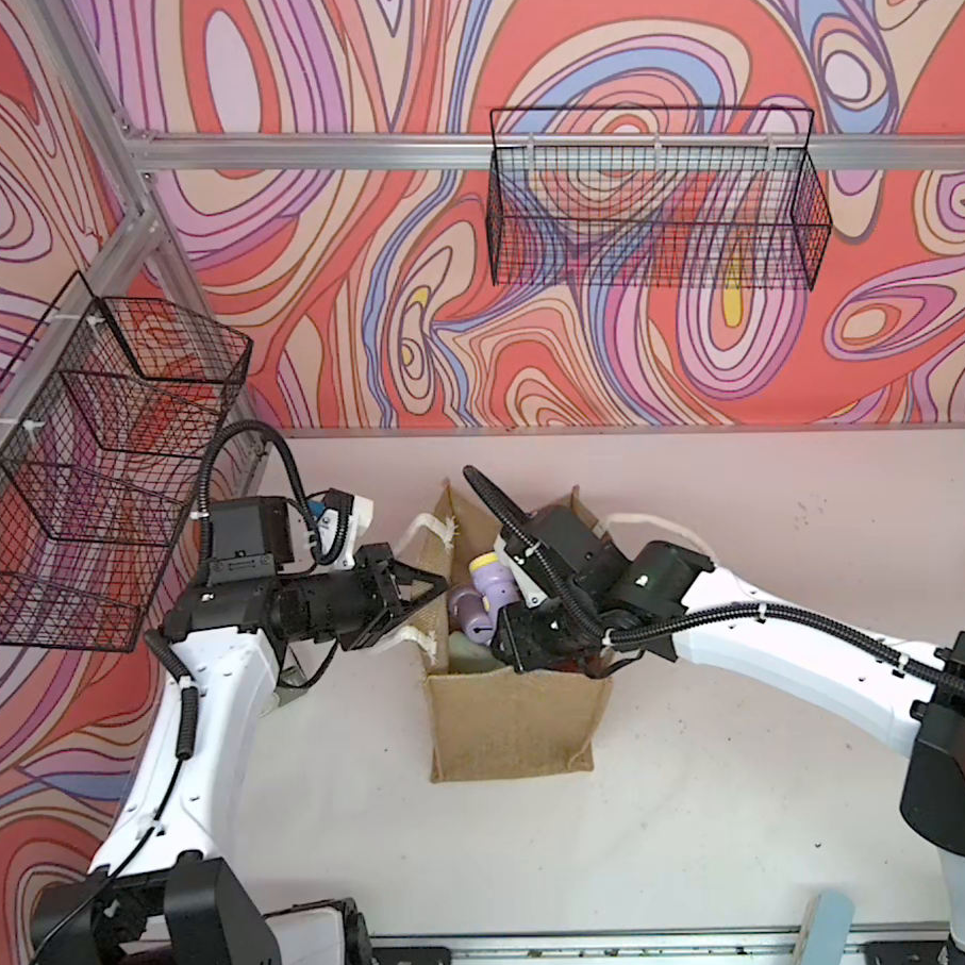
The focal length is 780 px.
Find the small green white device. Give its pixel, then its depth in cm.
(285, 694), 92.8 cm
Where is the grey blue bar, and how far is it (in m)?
(830, 911), 0.773 m
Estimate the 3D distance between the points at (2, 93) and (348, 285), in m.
0.406
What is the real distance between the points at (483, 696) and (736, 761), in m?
0.339
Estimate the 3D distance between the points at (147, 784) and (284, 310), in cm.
79.5
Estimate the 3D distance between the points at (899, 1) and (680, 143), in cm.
26.0
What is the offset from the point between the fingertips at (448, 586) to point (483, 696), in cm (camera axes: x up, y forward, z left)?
-9.5, -6.1, -4.4
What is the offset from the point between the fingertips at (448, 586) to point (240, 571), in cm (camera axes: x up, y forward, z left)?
2.8, -15.7, 13.7
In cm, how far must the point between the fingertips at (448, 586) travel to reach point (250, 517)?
21.4
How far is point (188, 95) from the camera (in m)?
0.873
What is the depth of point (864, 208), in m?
0.991
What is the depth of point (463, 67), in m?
0.864
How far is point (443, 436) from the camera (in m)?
1.271
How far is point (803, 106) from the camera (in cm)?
89.5
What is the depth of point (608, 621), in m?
0.589
